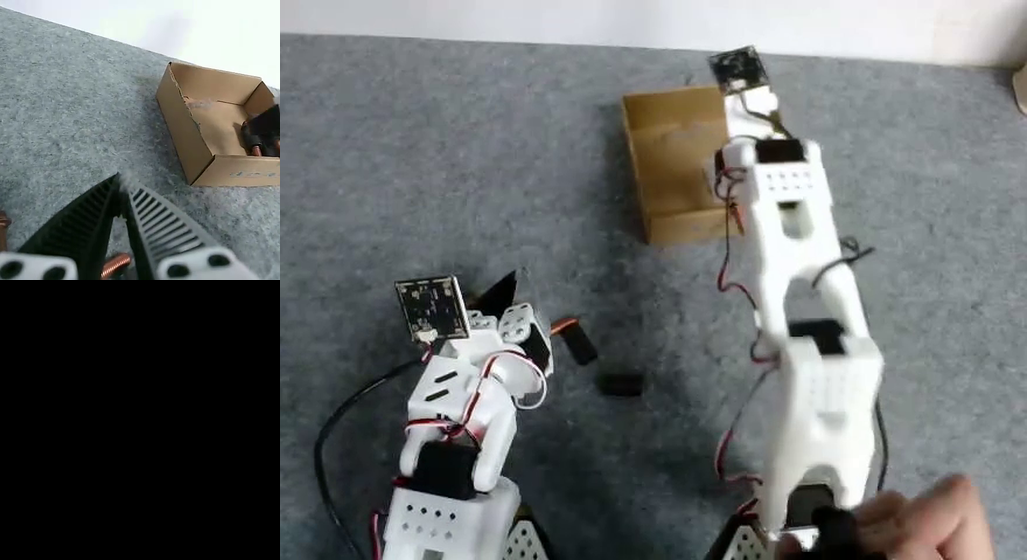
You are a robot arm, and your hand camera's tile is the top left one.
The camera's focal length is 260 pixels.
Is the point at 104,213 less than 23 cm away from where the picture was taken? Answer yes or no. yes
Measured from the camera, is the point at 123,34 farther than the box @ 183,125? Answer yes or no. yes
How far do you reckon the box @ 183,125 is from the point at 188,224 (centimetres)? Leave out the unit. 21
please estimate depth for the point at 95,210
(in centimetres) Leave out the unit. 10
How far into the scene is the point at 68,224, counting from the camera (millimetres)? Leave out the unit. 92
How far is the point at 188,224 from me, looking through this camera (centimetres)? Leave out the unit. 9
